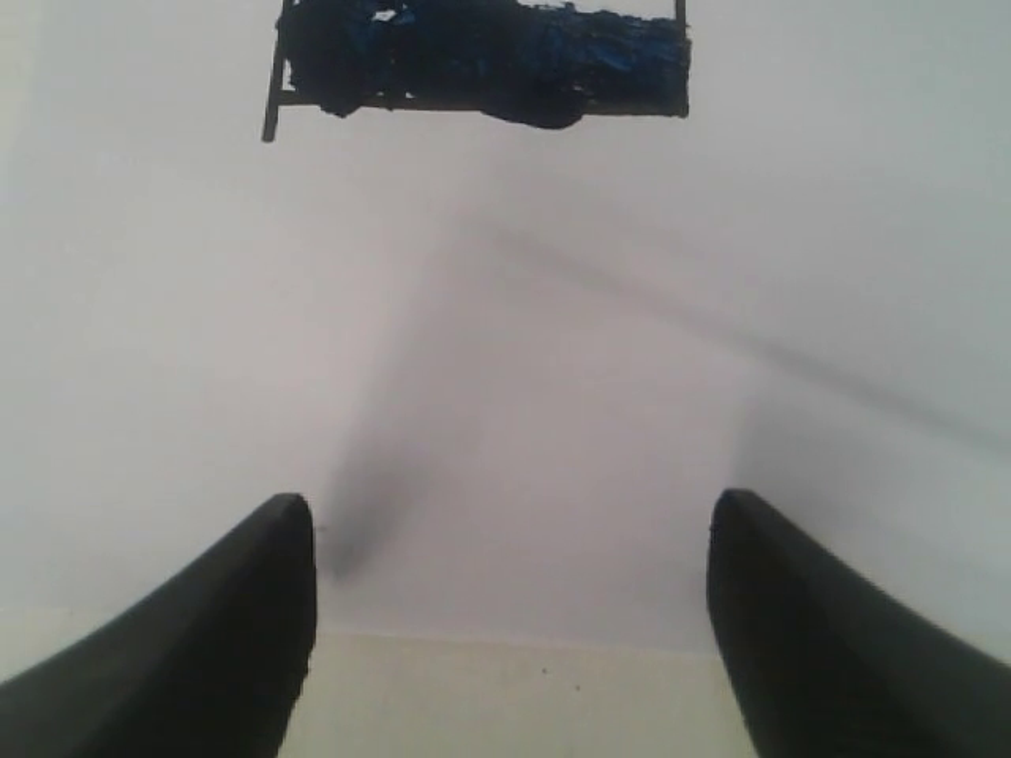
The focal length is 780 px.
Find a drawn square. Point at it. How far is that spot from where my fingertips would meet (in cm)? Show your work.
Where the fingertips would meet: pixel (513, 551), depth ~ 12.0 cm
Drawn square: pixel (482, 57), depth ~ 15.6 cm
Forward = object depth - fingertip depth = 15.6 - 12.0 = 3.6 cm
Right of the fingertips ~ -0.6 cm
Down from the fingertips ~ -8.9 cm
Straight-line distance = sqrt(forward**2 + right**2 + down**2) = sqrt(3.6**2 + (-0.6)**2 + (-8.9)**2) = 9.6 cm
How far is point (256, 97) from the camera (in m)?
0.16
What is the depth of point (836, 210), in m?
0.14
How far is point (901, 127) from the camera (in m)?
0.15
